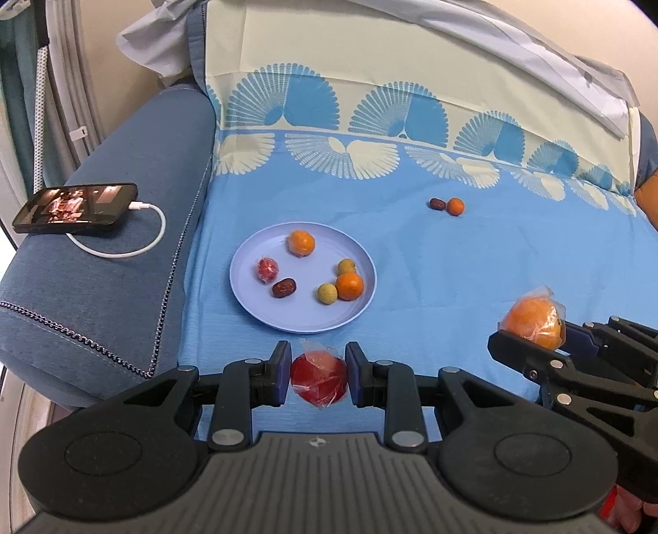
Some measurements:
depth from camera for the wrapped red fruit at (319, 380)
No need to be exact. Reply in plain English. From the viewpoint of this photo, the wrapped red fruit at (319, 380) is 13 cm away.
Is it the surface at (398, 309) or the surface at (149, 358) that's farther from the camera? Reply in plain English. Of the surface at (398, 309) and the surface at (149, 358), the camera is farther from the surface at (398, 309).
camera to the surface at (330, 20) distance pls
No need to be exact. Reply in plain English. The distance from the camera to the surface at (330, 20) is 52 cm.
Compare the surface at (489, 278) with the surface at (68, 294): which one is closer to the camera? Reply in plain English. Checking the surface at (489, 278) against the surface at (68, 294), the one with less depth is the surface at (68, 294).
